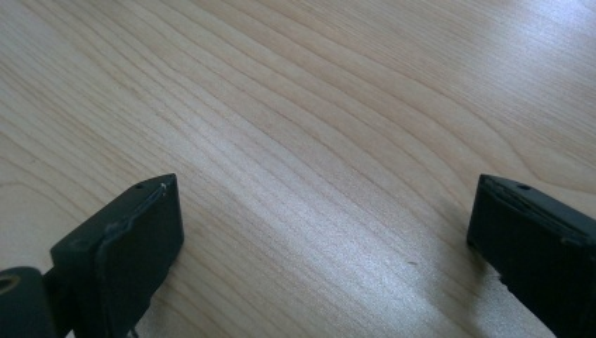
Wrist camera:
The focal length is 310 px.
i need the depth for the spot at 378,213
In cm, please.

10.3 centimeters.

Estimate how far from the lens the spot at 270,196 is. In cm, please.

10.6 centimeters.

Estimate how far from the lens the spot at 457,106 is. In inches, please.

4.8 inches.

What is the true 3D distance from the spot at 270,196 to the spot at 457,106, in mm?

83 millimeters.

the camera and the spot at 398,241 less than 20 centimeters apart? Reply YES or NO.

YES.

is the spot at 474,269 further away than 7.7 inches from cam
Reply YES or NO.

NO.

